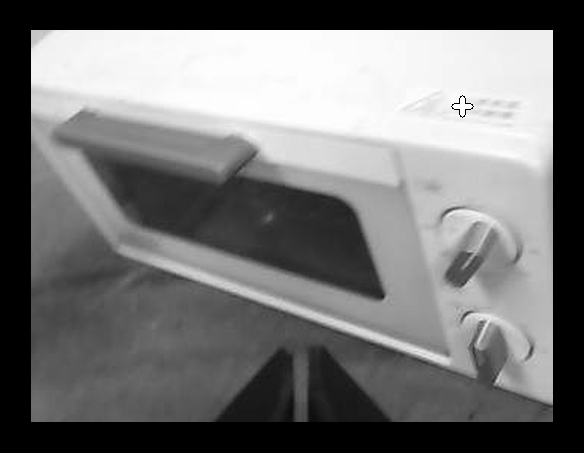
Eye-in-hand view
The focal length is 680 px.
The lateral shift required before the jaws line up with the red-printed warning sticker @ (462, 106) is 2.7 in to the right.
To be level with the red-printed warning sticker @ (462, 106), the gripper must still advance 6.9 in.
